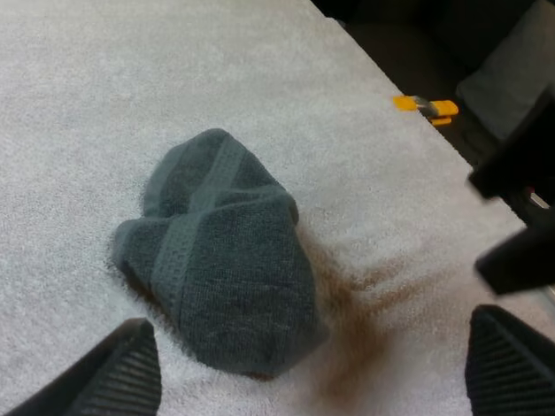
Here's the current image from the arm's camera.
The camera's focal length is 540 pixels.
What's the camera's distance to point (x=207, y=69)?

25.7 in

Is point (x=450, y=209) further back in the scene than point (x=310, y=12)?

nope

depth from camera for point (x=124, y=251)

17.1 in

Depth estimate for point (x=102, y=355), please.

3.4 in

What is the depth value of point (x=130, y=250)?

17.0 in

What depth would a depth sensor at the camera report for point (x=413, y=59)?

52.8 in

